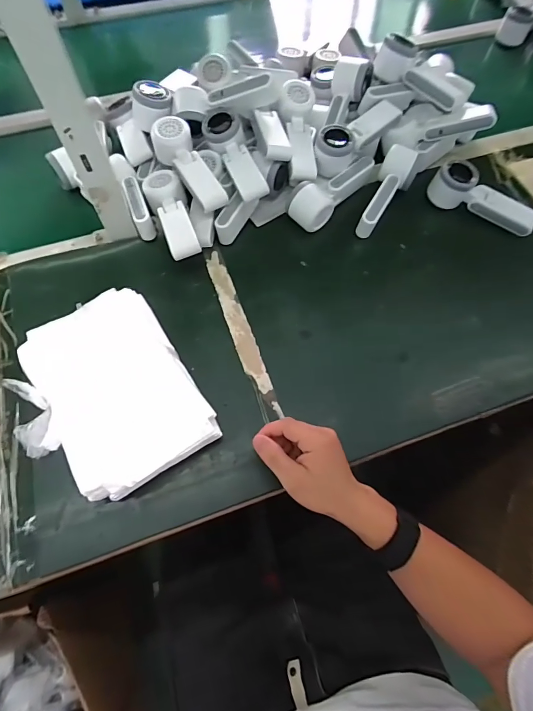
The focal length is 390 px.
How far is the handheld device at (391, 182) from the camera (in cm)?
59.7
